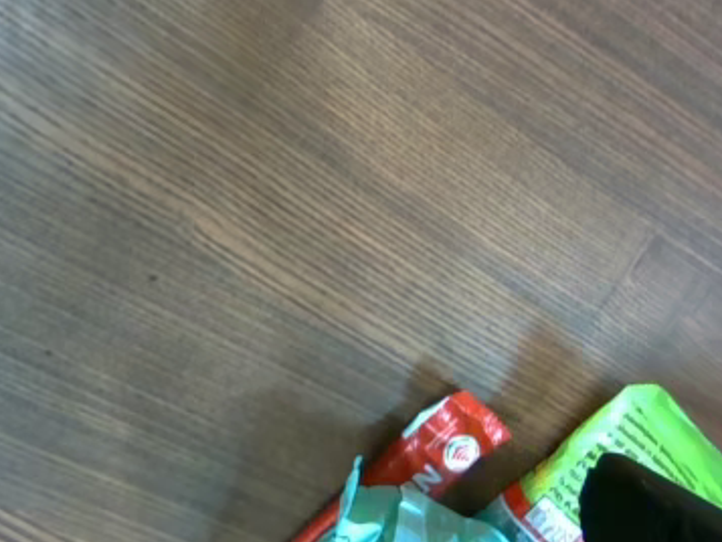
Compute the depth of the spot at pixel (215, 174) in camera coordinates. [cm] 22.6
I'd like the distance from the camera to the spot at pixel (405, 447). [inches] 10.2
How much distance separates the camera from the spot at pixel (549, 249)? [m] 0.271
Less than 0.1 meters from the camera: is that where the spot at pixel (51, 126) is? No
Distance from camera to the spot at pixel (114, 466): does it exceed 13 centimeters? Yes
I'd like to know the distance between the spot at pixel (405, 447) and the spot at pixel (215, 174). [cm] 12.6
